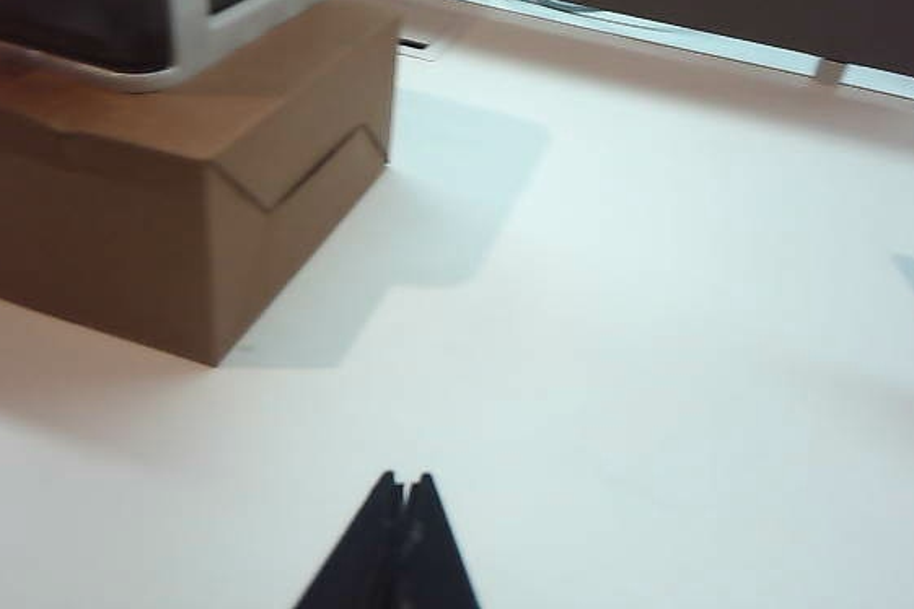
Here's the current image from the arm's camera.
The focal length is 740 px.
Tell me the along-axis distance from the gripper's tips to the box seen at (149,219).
0.150 m
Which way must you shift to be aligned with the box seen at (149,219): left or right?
left
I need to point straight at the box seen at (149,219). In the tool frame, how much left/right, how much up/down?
left 0.106 m, down 0.051 m
